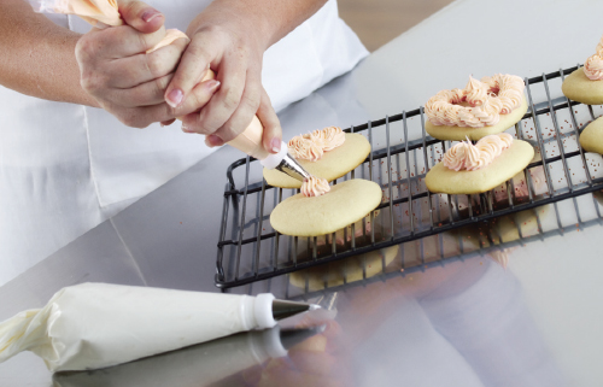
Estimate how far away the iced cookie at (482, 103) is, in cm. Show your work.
Opposite edges: (424, 111), (526, 103)
Physical size ~ 7.3 cm
Size in the image = sqrt((526 - 424)**2 + (111 - 103)**2) = 102 px
Focal length ~ 1470 px
Distance = focal length * physical size / size in the image = 1470 * 7.3 / 102 = 105.2 cm
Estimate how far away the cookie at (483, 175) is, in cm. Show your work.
Opposite edges: (427, 188), (534, 155)
Physical size ~ 7.4 cm
Size in the image = sqrt((534 - 427)**2 + (188 - 155)**2) = 112 px
Distance = focal length * physical size / size in the image = 1470 * 7.4 / 112 = 97.1 cm
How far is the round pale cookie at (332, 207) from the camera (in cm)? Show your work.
Opposite edges: (270, 225), (382, 195)
Physical size ~ 7.7 cm
Size in the image = sqrt((382 - 270)**2 + (225 - 195)**2) = 116 px
Distance = focal length * physical size / size in the image = 1470 * 7.7 / 116 = 97.6 cm
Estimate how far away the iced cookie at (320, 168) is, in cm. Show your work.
Opposite edges: (269, 184), (368, 141)
Physical size ~ 7.7 cm
Size in the image = sqrt((368 - 269)**2 + (184 - 141)**2) = 108 px
Distance = focal length * physical size / size in the image = 1470 * 7.7 / 108 = 104.8 cm
